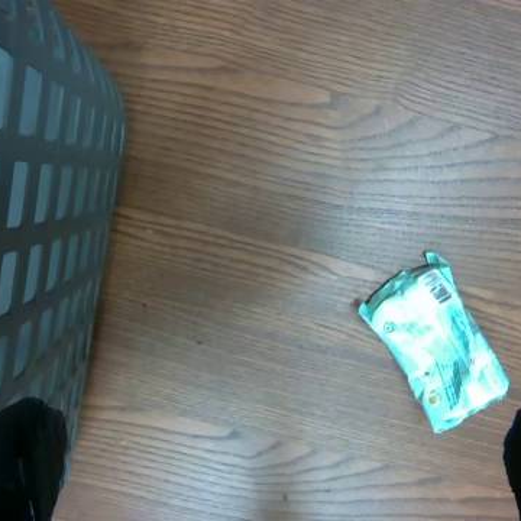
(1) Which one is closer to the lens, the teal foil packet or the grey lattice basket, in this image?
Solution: grey lattice basket
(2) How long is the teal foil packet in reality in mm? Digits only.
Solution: 115
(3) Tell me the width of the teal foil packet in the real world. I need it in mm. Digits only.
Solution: 65
